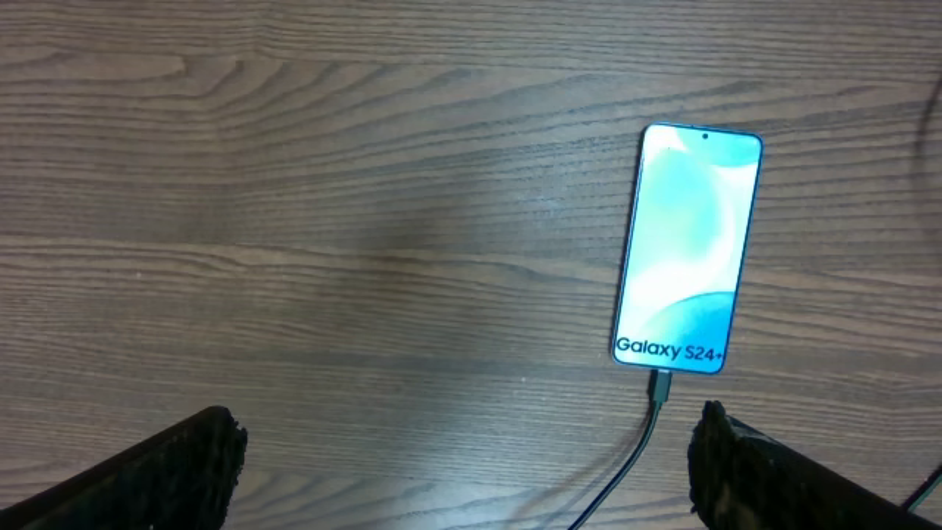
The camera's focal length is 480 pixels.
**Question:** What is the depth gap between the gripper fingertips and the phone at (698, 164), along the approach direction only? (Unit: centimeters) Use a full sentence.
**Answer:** Projected onto the approach axis, the distance from the fingertips to the phone at (698, 164) comes to 23.0cm.

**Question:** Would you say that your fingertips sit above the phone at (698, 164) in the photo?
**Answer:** No.

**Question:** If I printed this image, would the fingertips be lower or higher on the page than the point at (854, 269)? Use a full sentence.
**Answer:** In the image, the fingertips appear lower than the point at (854, 269).

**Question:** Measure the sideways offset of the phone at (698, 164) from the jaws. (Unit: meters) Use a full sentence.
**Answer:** Seen from the wrist camera, the phone at (698, 164) is offset from the fingertips by 0.144m to the right.

